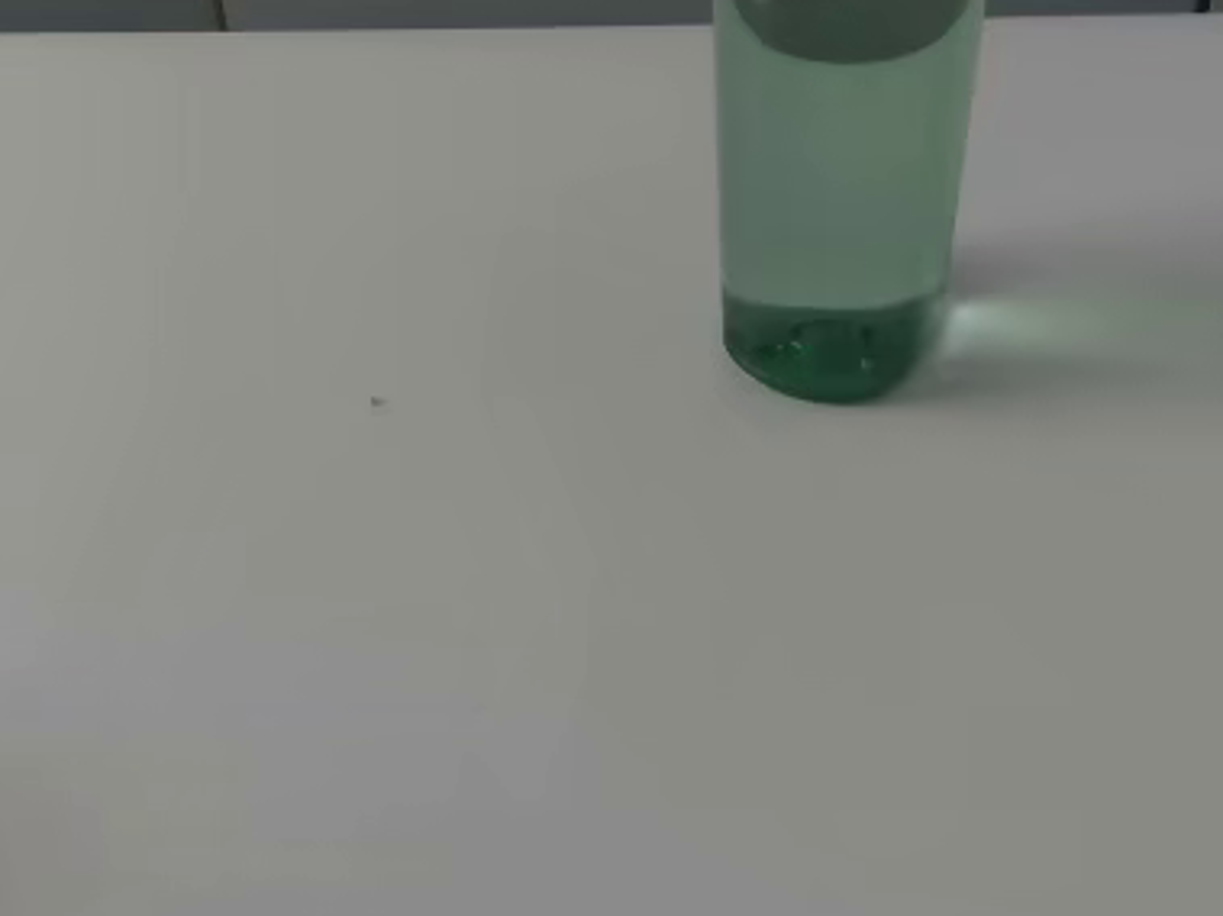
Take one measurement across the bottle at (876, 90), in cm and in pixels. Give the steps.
True size ≈ 5.7 cm
Edge pixels: (717, 90), (972, 90)
Size in the image = 972 − 717 = 255 px
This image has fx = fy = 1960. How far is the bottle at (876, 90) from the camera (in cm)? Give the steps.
Distance = focal length × true size / size in the image = 1960 × 5.7 / 255 = 43.8 cm
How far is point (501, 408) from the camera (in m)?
0.496
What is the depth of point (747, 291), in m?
0.485
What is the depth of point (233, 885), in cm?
39.9
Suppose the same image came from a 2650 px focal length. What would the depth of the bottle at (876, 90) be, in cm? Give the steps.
Distance = focal length × true size / size in the image = 2650 × 5.7 / 255 = 59.2 cm
